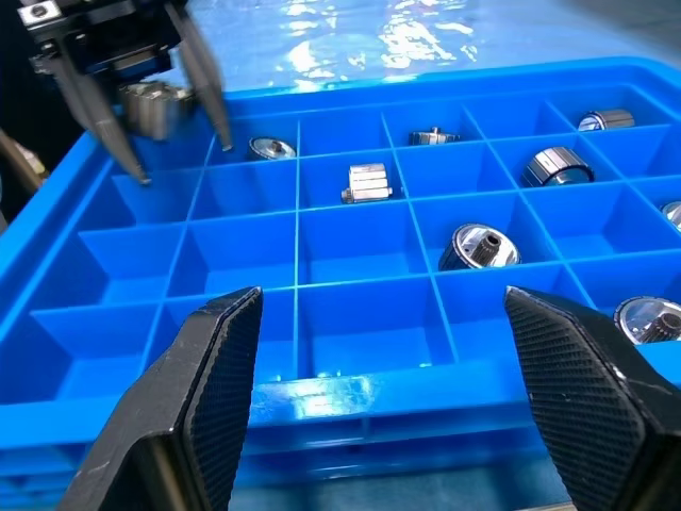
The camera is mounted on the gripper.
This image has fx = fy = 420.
Prompt: Which has the larger depth value, the spot at (318,353) or the spot at (511,292)? Reply in plain English.
Response: Between the spot at (318,353) and the spot at (511,292), the greater distance from the camera belongs to the spot at (318,353).

Prompt: Taking depth into account, what's the distance between the spot at (220,404) and the spot at (212,415)? Reply in plain English.
Response: The spot at (220,404) and the spot at (212,415) sit about 4 millimetres from each other.

Prompt: the camera and the spot at (322,69) more than 900 millimetres apart? (Y/N)
Response: N

Prompt: What distance is the spot at (650,174) from the camera at? Reply in plain English.
Response: In camera coordinates, the spot at (650,174) has a depth of 245 millimetres.

Prompt: Depth to the spot at (230,482), please. Reply in plain English.
Response: Relative to the camera, the spot at (230,482) sits at a depth of 74 millimetres.

Prompt: distance camera the spot at (212,415)
Reply in plain English.
Response: The spot at (212,415) lies at roughly 68 millimetres from the camera.

